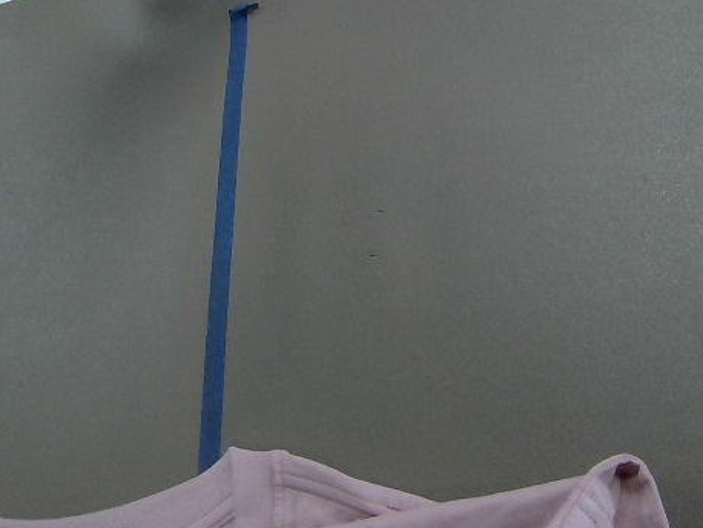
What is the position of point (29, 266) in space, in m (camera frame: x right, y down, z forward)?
(-0.165, 0.001, 0.375)

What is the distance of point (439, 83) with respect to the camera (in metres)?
0.333

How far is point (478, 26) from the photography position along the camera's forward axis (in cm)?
33.8

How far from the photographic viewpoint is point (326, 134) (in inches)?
13.54

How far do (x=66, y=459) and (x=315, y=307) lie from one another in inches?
5.11

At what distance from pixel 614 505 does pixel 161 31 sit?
1.110 feet

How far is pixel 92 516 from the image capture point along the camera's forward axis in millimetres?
308

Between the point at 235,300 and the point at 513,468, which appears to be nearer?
the point at 513,468

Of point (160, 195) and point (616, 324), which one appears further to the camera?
point (160, 195)

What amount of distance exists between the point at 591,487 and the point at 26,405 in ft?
0.836

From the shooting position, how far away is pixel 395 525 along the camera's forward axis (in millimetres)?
264

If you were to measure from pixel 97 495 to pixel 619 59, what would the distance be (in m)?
0.295

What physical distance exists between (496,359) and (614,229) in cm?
7.1

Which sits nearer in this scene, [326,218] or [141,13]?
[326,218]

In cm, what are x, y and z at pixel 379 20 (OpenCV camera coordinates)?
(1.5, -12.5, 35.9)

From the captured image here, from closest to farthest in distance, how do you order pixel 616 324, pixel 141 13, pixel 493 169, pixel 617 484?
1. pixel 617 484
2. pixel 616 324
3. pixel 493 169
4. pixel 141 13

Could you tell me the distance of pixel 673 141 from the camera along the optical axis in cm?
28.4

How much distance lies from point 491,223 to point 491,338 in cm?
5.0

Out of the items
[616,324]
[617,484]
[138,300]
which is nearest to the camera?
[617,484]

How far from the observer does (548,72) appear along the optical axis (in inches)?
12.43

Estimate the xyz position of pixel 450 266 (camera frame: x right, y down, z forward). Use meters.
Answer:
(0.042, 0.001, 0.297)

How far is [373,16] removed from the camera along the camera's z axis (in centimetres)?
36.2

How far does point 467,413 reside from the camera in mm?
272
